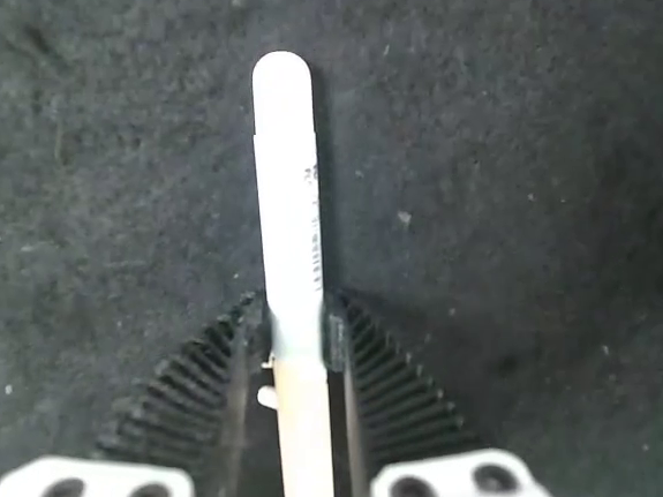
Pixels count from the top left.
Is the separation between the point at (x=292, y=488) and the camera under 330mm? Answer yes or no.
yes
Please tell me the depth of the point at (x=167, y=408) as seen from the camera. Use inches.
Approximately 3.6in.
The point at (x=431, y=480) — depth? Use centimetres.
I'd say 7.8cm.
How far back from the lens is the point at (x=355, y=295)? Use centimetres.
The camera is 12.6cm from the point at (x=355, y=295).
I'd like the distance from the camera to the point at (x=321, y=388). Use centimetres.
It's roughly 12.9cm from the lens.
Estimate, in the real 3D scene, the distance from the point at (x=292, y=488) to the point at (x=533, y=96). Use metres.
About 0.114m apart.
